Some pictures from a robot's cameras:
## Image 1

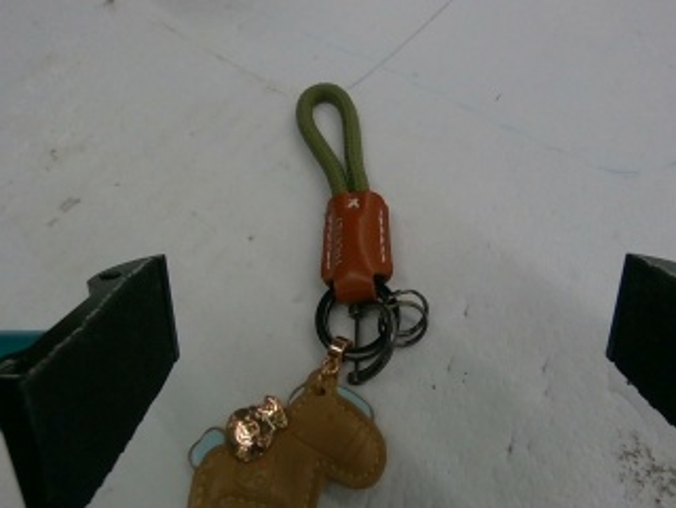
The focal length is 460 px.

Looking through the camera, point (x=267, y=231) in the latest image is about 0.174 m away.
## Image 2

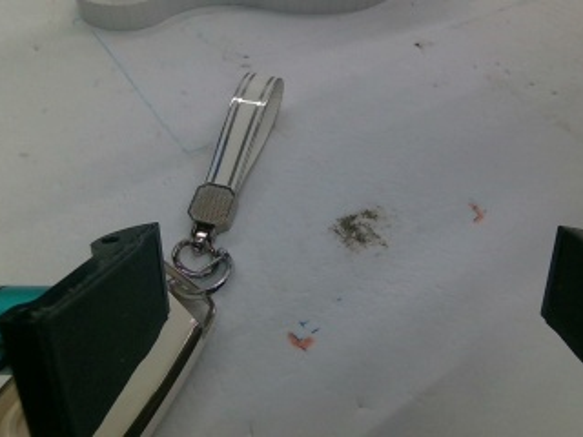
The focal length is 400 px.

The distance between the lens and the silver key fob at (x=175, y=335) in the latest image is 0.129 m.
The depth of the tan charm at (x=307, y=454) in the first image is 0.131 m.
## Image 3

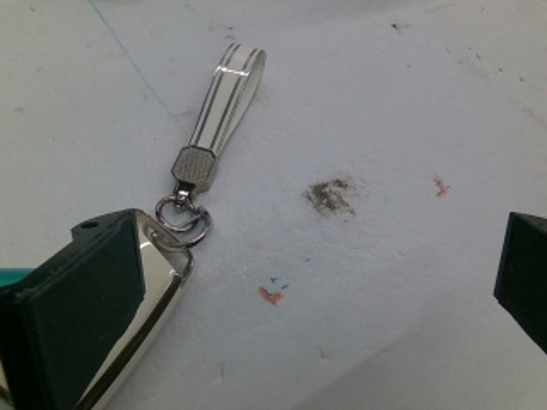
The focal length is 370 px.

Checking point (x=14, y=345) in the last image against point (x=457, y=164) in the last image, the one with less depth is point (x=14, y=345) in the last image.
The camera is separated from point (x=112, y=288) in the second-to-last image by 0.073 m.
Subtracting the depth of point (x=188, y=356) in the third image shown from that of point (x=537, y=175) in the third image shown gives 0.060 m.
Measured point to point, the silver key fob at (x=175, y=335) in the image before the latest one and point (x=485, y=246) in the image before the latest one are 0.128 m apart.
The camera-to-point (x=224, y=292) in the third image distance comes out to 0.142 m.
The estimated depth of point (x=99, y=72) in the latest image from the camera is 0.203 m.
